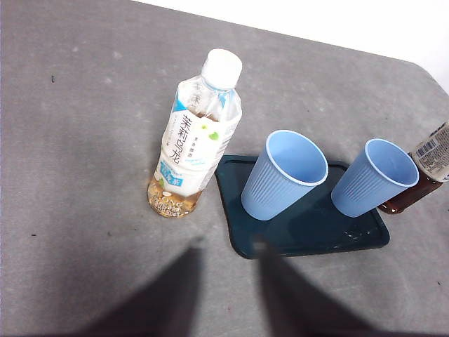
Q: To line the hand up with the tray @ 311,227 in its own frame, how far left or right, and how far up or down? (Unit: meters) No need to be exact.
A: right by 0.12 meters, down by 0.17 meters
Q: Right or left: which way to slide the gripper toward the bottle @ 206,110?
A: left
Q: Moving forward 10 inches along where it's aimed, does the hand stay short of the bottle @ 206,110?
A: no
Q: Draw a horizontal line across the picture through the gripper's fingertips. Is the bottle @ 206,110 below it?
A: no
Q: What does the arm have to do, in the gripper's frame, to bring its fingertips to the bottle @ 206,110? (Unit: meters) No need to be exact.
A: left by 0.02 meters, up by 0.02 meters, forward by 0.17 meters
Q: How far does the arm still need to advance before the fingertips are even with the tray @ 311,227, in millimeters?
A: 293 millimeters
